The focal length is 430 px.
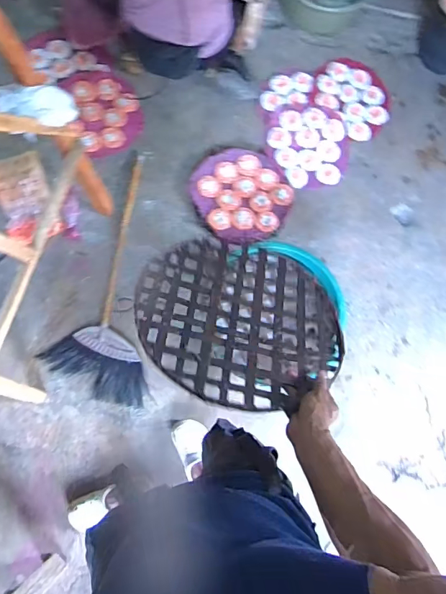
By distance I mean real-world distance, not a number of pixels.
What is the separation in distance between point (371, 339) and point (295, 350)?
2.519 feet

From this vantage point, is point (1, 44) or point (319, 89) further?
point (319, 89)

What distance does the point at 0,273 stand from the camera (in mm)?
1421

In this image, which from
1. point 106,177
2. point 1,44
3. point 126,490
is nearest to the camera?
point 1,44

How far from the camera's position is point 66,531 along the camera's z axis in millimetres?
1277

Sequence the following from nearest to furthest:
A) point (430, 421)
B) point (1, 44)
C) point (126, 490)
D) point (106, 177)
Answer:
point (1, 44) < point (126, 490) < point (430, 421) < point (106, 177)

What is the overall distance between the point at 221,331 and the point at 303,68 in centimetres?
141.7

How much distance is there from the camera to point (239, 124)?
169.9cm

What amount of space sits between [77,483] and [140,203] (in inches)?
36.72

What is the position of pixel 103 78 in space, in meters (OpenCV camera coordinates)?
(-0.433, -0.792, 1.564)

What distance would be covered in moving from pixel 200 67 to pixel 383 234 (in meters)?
0.92

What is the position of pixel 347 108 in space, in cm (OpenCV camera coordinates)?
(46.5, -70.8, 162.1)

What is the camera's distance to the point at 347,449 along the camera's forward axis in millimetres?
1340

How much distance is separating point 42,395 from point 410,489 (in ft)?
3.82

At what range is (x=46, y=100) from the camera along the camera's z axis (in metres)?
0.90

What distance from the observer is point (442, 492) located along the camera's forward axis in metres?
1.31

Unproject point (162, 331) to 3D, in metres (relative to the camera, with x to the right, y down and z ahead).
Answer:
(-0.100, 0.056, 0.714)

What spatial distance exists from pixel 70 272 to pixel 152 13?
2.774 ft

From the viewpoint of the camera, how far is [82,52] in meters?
1.56

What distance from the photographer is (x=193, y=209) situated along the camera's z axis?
1550 millimetres

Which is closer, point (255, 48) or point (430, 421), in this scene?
point (430, 421)

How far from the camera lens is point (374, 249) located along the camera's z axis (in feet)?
4.77

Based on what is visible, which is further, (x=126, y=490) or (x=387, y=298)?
(x=387, y=298)
